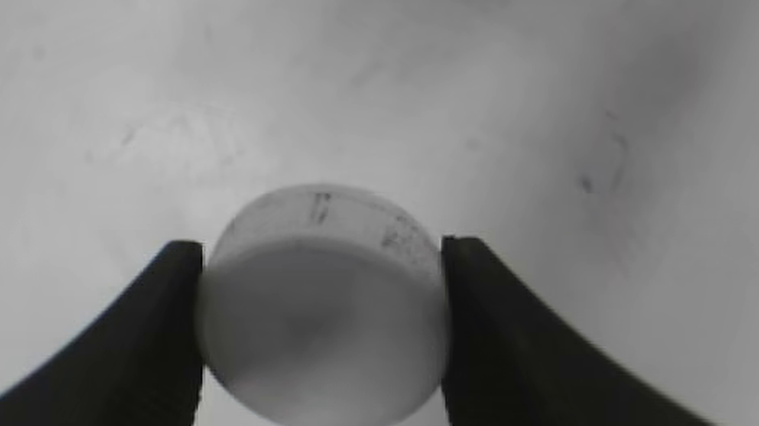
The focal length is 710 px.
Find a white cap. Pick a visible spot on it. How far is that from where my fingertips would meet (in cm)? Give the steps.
Where the fingertips would meet: pixel (324, 292), depth ≈ 12.1 cm
White cap: pixel (324, 306), depth ≈ 9.9 cm
Forward = object depth - fingertip depth = 9.9 - 12.1 = -2.2 cm
Right of the fingertips ≈ 0.0 cm
Down from the fingertips ≈ -0.3 cm
Distance = sqrt(forward^2 + right^2 + down^2) = sqrt((-2.2)^2 + 0.0^2 + (-0.3)^2) = 2.2 cm
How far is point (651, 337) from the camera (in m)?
0.21
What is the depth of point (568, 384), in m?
0.08
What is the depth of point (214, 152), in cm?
19.8
